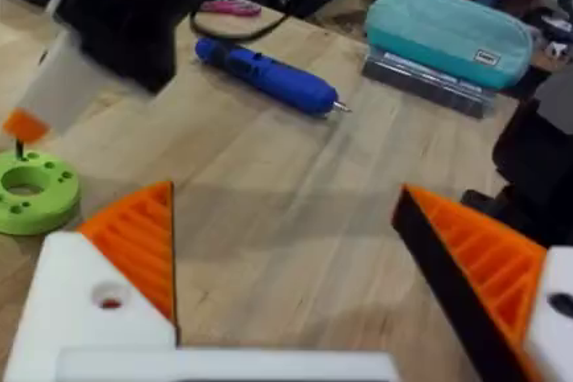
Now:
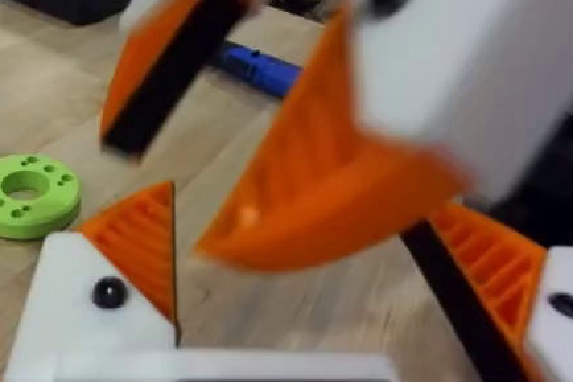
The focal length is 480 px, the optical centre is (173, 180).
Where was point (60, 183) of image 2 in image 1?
[60, 179]
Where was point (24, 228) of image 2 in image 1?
[24, 224]
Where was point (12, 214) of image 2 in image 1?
[12, 210]
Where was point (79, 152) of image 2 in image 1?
[80, 150]
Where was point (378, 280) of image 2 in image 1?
[376, 284]
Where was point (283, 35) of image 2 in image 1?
[285, 37]
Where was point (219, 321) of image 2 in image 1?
[218, 321]
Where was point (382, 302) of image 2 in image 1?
[380, 305]
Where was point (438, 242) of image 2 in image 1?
on the gripper
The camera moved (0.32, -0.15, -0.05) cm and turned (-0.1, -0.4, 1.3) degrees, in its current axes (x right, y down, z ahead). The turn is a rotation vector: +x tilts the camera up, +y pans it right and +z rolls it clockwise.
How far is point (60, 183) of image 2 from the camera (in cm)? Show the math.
Match in image 1: (60, 179)
Lens distortion: small
With the camera's turn undone = (60, 179) rotated by (0.1, 0.4, -1.3) degrees = (64, 181)
Shift in x = 64 - 60 = 4 px, too small to triangulate
Estimated depth ~ 40.3 cm
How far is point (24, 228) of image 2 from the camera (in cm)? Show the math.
Match in image 1: (24, 224)
Lens distortion: small
With the camera's turn undone = (24, 224) rotated by (0.1, 0.4, -1.3) degrees = (29, 226)
Shift in x = 29 - 24 = 5 px, too small to triangulate
Estimated depth ~ 36.1 cm
